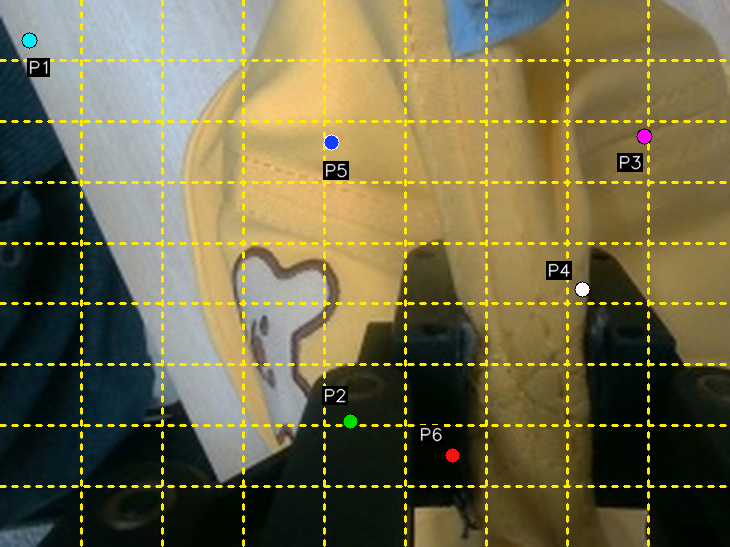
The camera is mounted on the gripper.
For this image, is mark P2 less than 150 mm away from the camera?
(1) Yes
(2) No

(1) Yes

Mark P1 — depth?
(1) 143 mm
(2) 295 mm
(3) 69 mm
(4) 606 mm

(2) 295 mm

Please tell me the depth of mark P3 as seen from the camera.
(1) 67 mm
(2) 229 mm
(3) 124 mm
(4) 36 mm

(3) 124 mm

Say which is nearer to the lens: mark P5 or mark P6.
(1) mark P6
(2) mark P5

(1) mark P6

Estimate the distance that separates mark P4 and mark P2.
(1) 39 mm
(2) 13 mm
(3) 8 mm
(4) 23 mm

(1) 39 mm

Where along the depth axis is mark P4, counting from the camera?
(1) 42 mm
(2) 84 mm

(2) 84 mm

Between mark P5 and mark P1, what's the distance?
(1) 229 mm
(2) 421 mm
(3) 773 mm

(1) 229 mm

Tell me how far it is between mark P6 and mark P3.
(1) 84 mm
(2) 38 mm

(1) 84 mm

